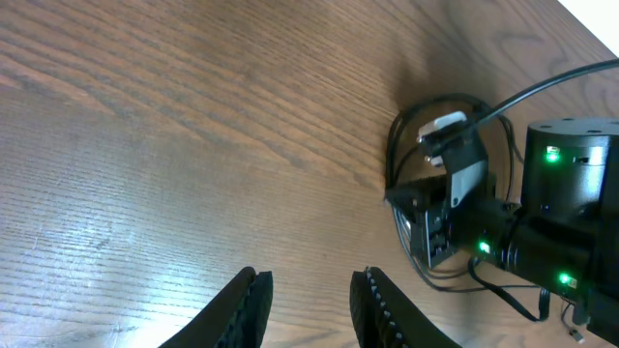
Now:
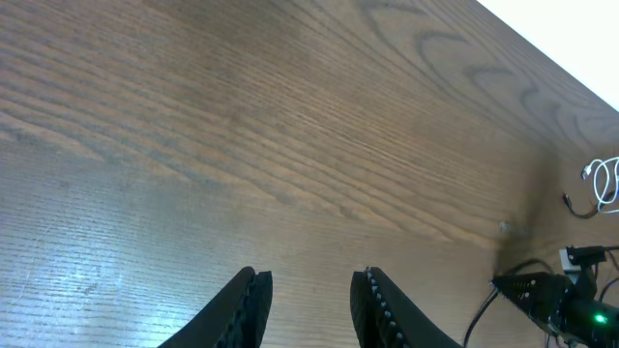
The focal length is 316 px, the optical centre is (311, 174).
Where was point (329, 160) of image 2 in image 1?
[345, 125]
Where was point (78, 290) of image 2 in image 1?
[90, 245]
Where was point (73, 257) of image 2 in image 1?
[85, 212]
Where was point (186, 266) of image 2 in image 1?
[197, 226]
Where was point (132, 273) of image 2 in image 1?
[144, 230]
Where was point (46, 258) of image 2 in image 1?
[58, 211]
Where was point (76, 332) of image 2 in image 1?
[90, 285]
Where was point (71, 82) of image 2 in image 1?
[77, 28]
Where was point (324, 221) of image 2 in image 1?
[337, 188]
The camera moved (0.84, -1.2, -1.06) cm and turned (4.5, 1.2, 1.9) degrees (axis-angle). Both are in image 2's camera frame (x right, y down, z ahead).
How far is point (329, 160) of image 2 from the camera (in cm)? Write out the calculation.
Same point in image 1: (345, 125)
Lens distortion: small
With the camera's turn undone = (345, 125) rotated by (-4.5, -1.2, -1.9) degrees = (337, 149)
Parallax in y = 149 - 160 = -11 px
Pixels from centre = 149 - 174 = -25 px
Depth = (focal length × move down - pixels from centre × move ahead) / parallax = (316 × (-1.2) - (-25) × (-1.06)) / (-11) = (-379.2 - 26.5) / (-11) = -405.7 / (-11) = 36.9 cm
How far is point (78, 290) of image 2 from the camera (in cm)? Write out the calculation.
Same point in image 1: (90, 245)
Lens distortion: small
With the camera's turn undone = (90, 245) rotated by (-4.5, -1.2, -1.9) degrees = (78, 281)
Parallax in y = 281 - 290 = -9 px, too small to triangulate
Estimated depth ≈ 26.4 cm
